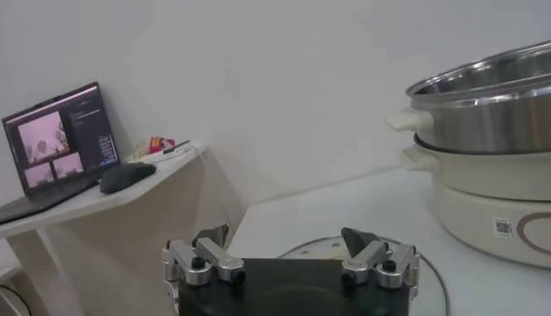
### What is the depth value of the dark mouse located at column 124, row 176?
21.0 in

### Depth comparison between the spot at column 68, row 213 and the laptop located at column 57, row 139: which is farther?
the laptop located at column 57, row 139

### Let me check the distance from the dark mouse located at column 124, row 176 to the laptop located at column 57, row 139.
18.0 in

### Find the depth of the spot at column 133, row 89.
30.8 in

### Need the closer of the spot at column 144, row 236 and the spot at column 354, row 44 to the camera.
the spot at column 354, row 44

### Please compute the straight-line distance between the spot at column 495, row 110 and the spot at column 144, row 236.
36.2 in

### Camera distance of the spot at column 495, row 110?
11.9 in

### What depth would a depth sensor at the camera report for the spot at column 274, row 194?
31.5 in

